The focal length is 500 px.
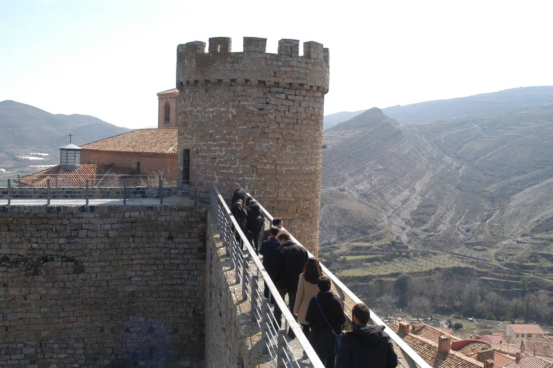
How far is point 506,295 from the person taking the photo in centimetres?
7775

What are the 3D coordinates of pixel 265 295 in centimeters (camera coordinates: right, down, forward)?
(-13, 125, 569)

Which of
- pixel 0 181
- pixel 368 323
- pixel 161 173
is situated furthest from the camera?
pixel 161 173

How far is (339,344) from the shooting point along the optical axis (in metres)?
3.74

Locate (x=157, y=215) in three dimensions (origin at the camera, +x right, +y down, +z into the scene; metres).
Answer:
(-2.46, 0.64, 10.38)

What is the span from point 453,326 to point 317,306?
64244mm

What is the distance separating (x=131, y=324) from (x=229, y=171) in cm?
373

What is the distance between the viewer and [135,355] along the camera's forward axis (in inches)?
409

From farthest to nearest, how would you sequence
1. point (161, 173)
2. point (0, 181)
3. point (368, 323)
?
point (161, 173) > point (0, 181) > point (368, 323)

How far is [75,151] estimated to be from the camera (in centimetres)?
3347

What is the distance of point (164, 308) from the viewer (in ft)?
34.3

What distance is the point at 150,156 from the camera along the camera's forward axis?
2580cm

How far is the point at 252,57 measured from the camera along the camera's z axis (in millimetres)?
10102

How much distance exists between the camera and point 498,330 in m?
62.2

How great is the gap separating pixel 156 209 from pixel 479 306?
7287 cm

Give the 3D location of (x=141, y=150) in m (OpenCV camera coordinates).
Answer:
(-7.14, -1.76, 26.56)

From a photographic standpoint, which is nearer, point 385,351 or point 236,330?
point 385,351

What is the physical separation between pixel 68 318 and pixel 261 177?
481cm

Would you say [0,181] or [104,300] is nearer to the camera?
[104,300]

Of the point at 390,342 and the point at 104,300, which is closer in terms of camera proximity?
the point at 390,342

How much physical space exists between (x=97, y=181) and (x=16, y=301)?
18.7 meters

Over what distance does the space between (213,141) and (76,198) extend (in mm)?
3748

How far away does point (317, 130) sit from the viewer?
1114cm
